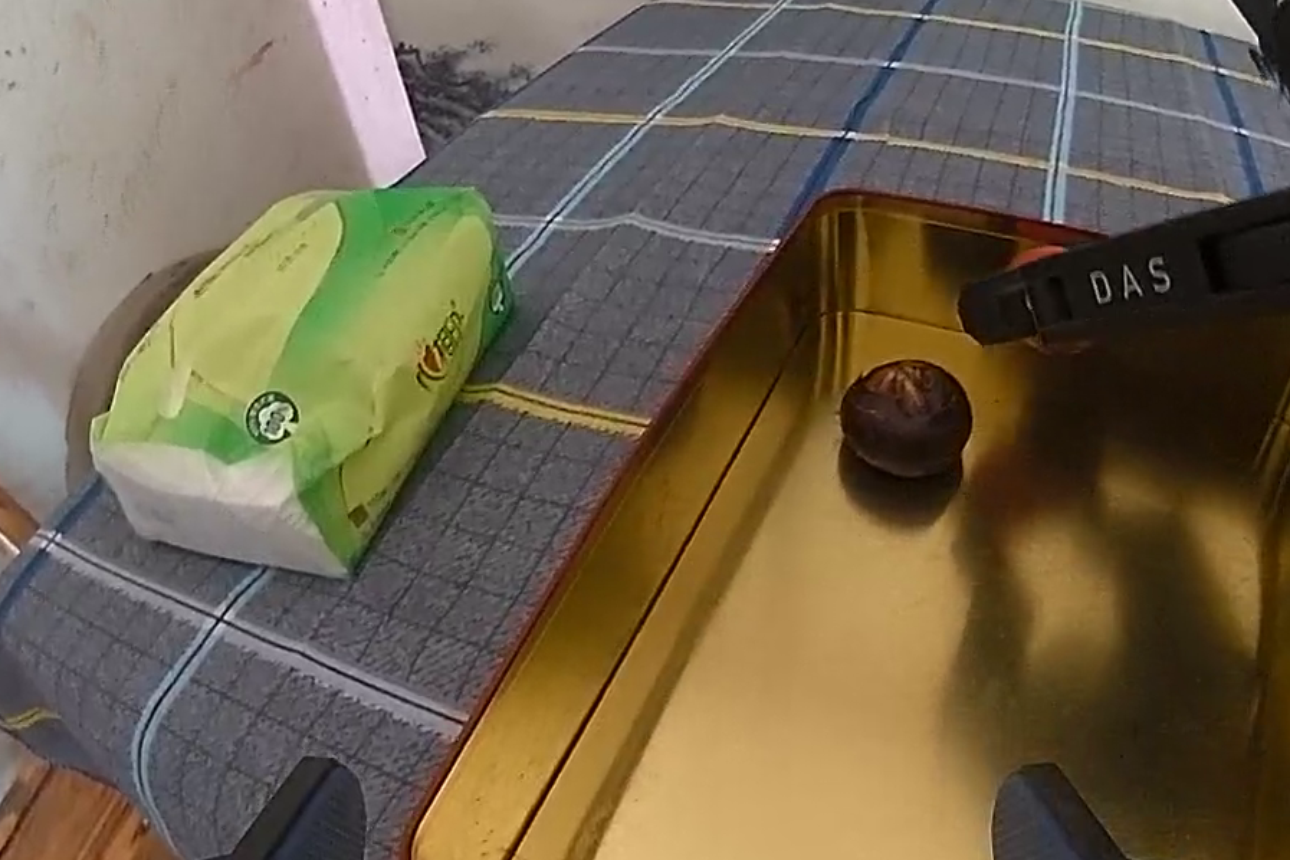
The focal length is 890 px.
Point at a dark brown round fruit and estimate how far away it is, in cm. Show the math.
Position in the image: (906, 412)
Edge pixels: (839, 421), (972, 421)
Apparent size = 972 - 839 = 133 px
True size: about 3.7 cm
Distance from the camera = focal length * true size / apparent size = 890 * 3.7 / 133 = 24.8 cm
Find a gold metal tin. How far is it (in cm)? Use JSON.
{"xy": [616, 560], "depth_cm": 19.4}
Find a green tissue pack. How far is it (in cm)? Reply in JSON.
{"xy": [307, 373], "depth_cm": 23.3}
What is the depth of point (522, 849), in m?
0.19
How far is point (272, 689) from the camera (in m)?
0.22
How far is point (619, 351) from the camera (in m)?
0.30
